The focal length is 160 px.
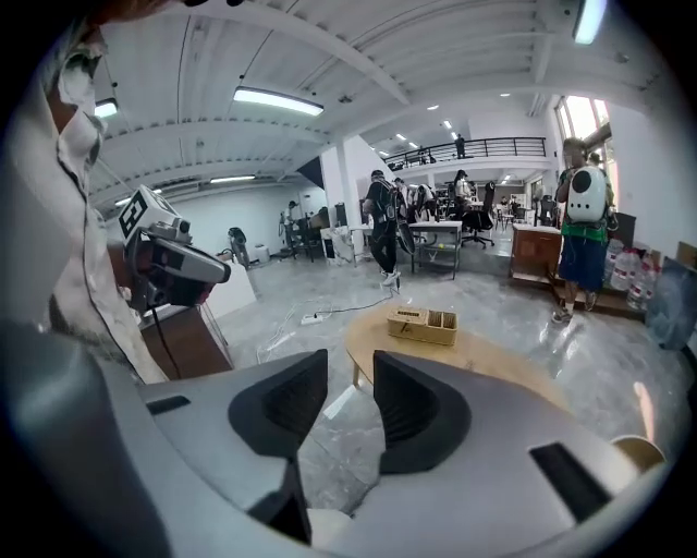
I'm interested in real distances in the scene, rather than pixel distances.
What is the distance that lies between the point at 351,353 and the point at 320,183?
5485mm

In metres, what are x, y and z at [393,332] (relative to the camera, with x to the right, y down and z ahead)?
(0.210, 0.284, 0.756)

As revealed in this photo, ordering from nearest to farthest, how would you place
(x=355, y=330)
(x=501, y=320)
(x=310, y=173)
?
(x=355, y=330) → (x=501, y=320) → (x=310, y=173)

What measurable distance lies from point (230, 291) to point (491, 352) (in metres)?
2.892

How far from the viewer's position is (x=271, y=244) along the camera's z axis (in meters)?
5.743

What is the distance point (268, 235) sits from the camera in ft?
18.435

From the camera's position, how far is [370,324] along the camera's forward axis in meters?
0.874

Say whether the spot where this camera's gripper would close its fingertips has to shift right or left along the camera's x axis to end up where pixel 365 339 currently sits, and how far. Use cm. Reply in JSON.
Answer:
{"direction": "right", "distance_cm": 8.1}

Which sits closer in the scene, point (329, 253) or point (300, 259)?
point (329, 253)

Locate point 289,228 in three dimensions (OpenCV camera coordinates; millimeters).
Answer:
(-2001, -1508, 5116)

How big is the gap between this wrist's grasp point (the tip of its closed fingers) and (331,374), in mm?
1216

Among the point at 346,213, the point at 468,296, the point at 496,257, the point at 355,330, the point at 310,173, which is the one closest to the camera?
the point at 355,330

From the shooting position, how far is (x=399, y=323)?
713mm

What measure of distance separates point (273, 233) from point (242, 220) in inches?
48.13

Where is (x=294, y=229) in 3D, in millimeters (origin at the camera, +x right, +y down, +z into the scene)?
(-1831, -1479, 5175)

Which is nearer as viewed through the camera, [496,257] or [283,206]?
[496,257]

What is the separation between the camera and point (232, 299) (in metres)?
2.180

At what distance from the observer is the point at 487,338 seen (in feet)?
3.631

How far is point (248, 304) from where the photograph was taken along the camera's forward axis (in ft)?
7.675

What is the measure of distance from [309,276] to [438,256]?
2.392m

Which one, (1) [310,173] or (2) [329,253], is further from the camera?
(1) [310,173]

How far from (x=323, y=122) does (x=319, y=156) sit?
127.2 cm

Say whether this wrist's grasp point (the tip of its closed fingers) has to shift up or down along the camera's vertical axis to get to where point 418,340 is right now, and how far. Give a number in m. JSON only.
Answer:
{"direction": "down", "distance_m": 0.254}

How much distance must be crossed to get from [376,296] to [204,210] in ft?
19.092

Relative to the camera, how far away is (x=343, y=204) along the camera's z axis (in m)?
3.763

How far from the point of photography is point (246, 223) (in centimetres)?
504.2

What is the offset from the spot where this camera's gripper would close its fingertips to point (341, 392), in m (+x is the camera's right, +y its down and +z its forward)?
(-0.051, 0.733, 0.846)
